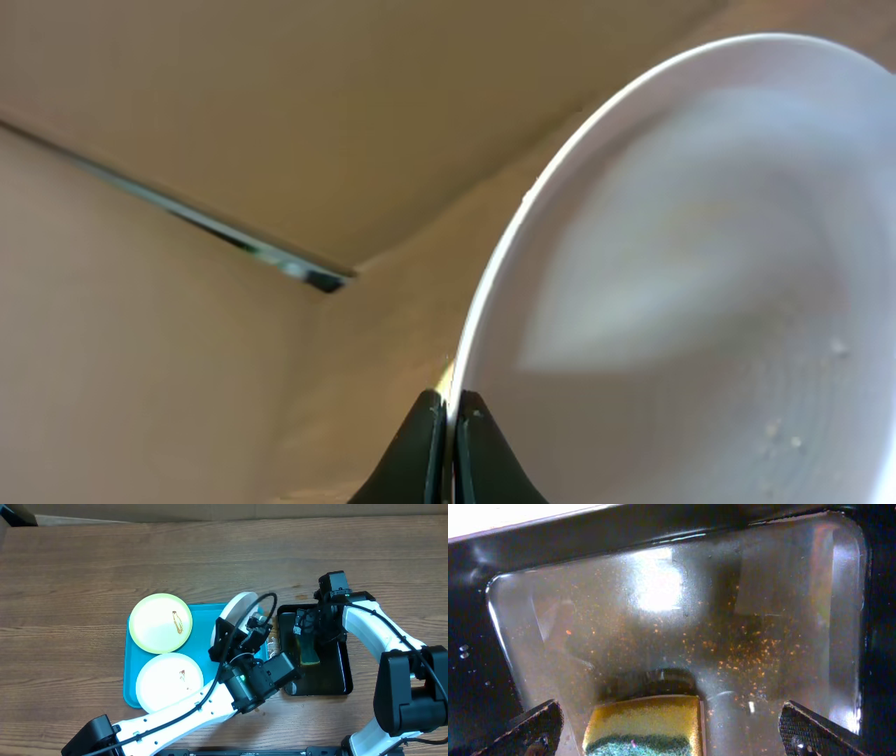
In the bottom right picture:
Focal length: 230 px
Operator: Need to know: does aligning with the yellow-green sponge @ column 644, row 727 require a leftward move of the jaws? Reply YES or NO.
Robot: YES
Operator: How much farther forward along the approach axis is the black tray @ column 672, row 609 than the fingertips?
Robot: I'd say 2.8 cm.
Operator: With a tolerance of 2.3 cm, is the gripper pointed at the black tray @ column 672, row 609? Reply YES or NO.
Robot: NO
